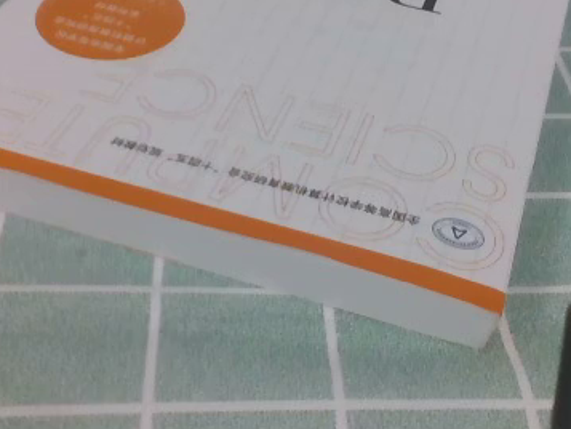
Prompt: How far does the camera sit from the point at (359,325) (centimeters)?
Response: 26.8

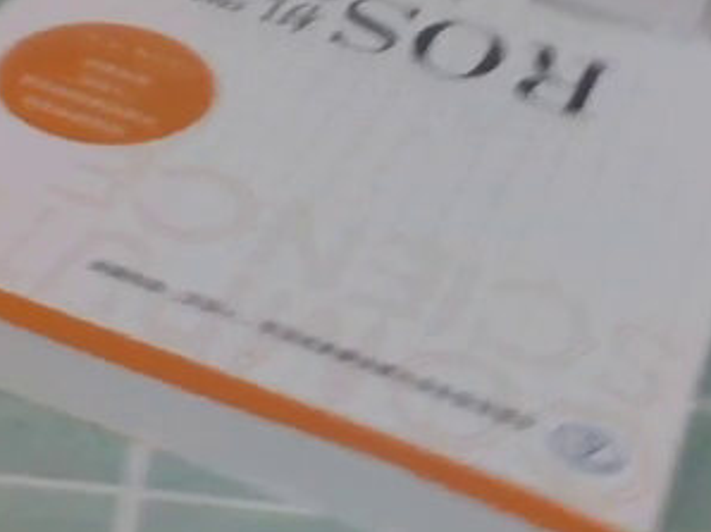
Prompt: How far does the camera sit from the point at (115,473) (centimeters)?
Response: 27.3

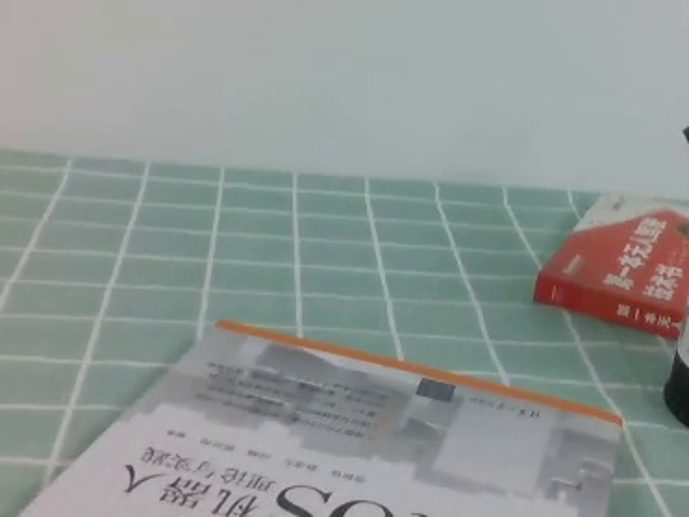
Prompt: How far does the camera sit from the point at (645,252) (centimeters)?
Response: 66.0

